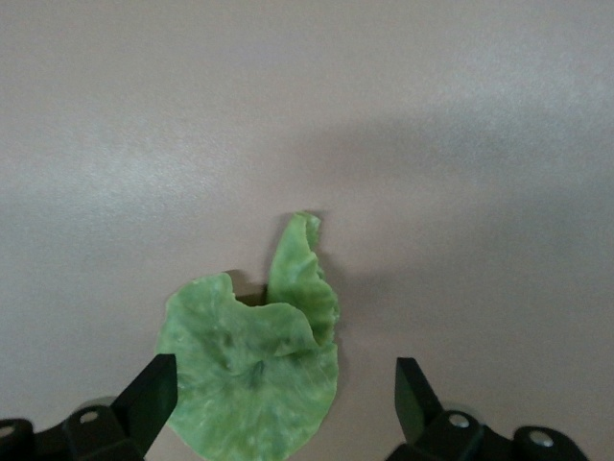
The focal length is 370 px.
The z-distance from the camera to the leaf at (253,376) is 8.2 inches.
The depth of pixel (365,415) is 8.7 inches.
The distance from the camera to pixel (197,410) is 8.4 inches.
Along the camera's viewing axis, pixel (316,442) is 8.8 inches out.
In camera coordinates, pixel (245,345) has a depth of 7.6 inches.
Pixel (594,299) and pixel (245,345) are 7.7 inches apart.
